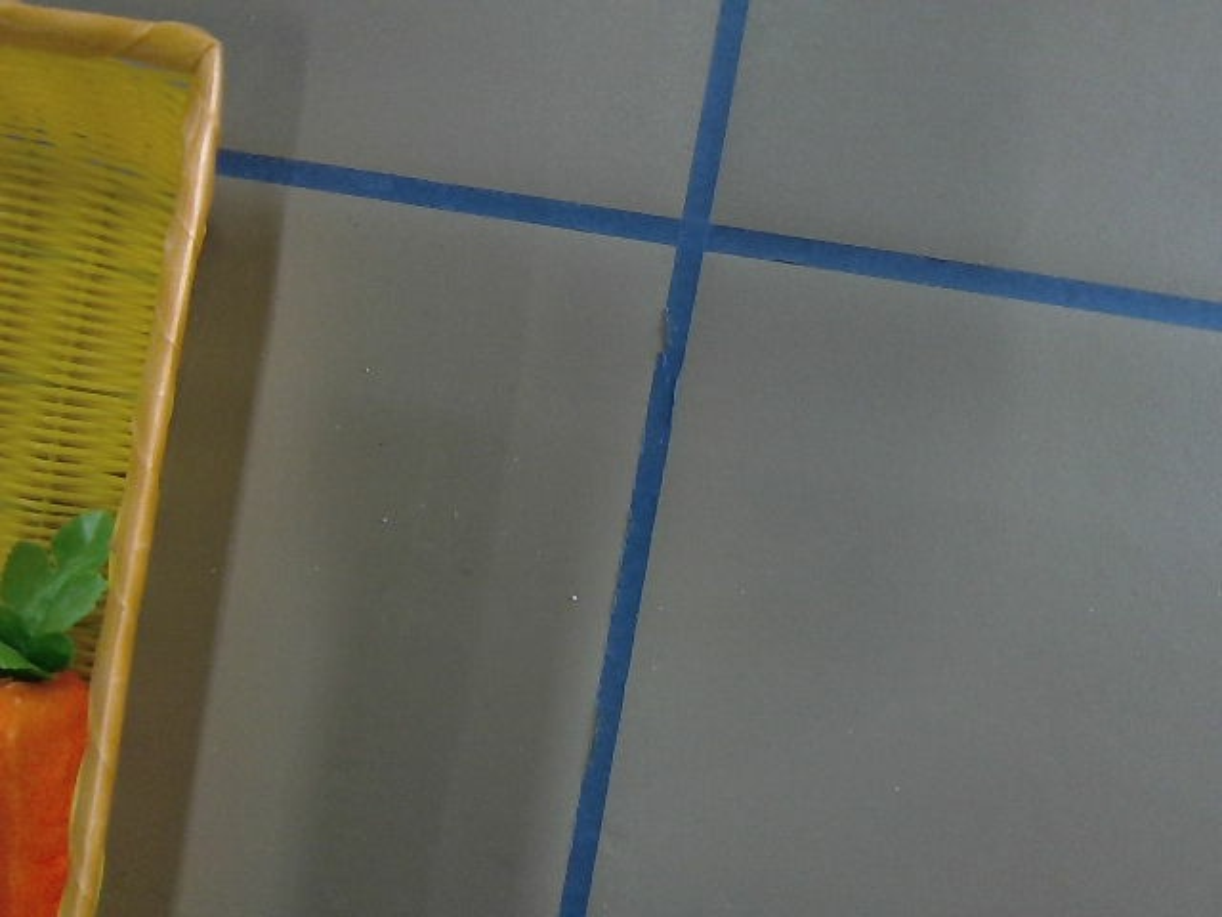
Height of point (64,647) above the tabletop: 3.4 cm
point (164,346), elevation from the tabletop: 6.4 cm
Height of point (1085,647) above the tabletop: 0.0 cm
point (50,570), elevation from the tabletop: 3.0 cm
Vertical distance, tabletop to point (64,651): 3.4 cm
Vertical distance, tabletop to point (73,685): 3.1 cm
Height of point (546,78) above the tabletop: 0.0 cm
